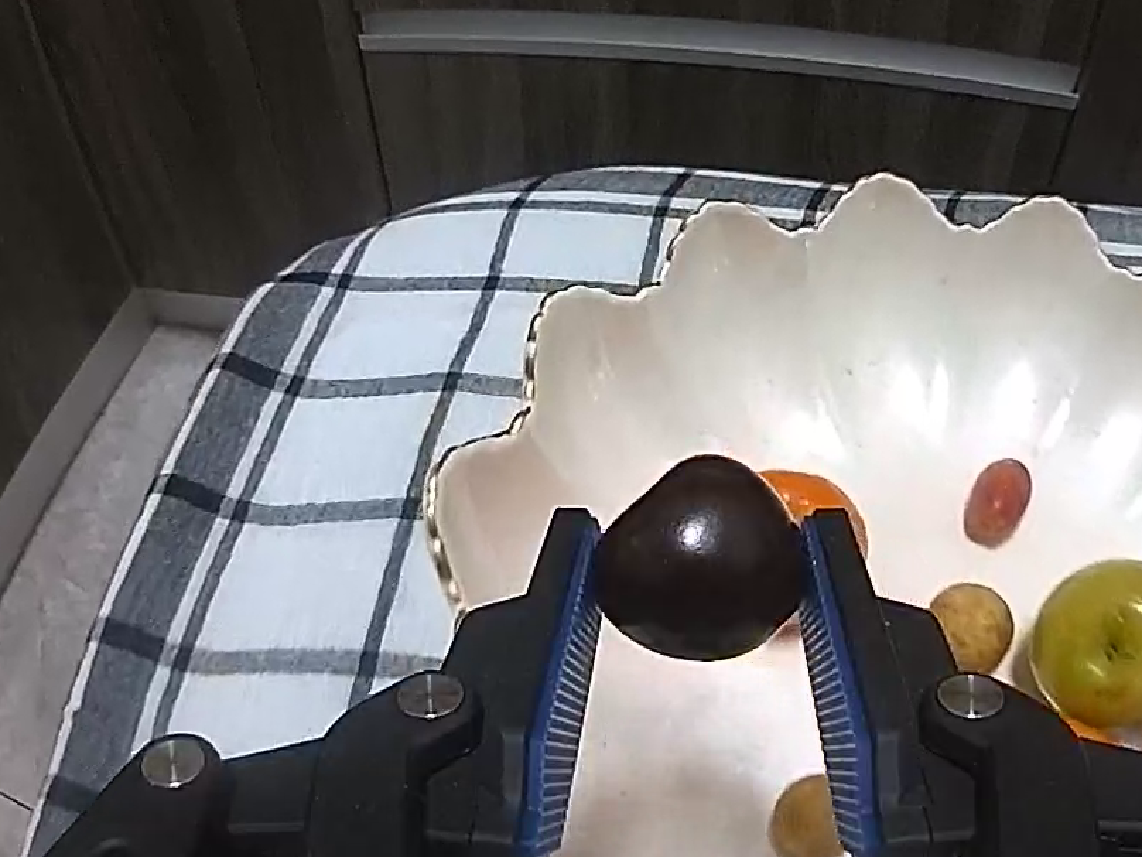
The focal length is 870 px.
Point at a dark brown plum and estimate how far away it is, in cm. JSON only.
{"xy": [700, 577], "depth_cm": 10.5}
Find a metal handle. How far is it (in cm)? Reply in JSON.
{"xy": [715, 50], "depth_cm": 64.2}
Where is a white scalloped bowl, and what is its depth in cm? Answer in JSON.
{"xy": [992, 327], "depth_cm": 29.1}
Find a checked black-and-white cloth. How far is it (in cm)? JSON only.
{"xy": [314, 424], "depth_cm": 28.3}
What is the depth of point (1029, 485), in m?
0.26
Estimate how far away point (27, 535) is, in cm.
71.7
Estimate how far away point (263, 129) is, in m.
0.73
